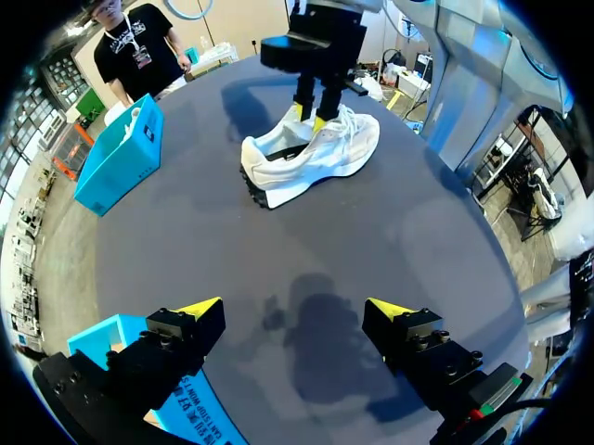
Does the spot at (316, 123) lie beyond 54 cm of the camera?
nope

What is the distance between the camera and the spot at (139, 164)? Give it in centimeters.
38.7

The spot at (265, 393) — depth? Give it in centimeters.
21.9

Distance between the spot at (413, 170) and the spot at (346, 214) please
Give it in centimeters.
19.0

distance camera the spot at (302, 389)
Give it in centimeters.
21.9

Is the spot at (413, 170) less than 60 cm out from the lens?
yep

